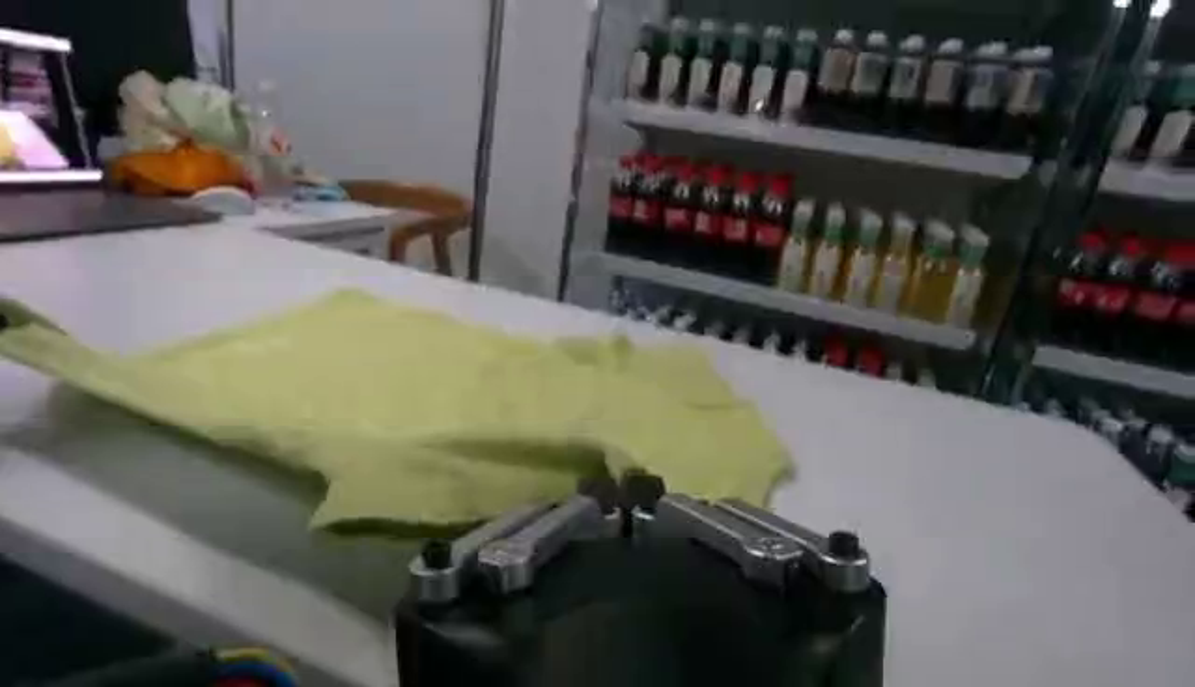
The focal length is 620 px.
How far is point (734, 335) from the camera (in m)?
1.580
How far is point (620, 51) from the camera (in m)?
1.451
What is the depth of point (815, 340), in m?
1.578
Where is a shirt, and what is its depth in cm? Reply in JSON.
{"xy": [411, 402], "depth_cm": 49.3}
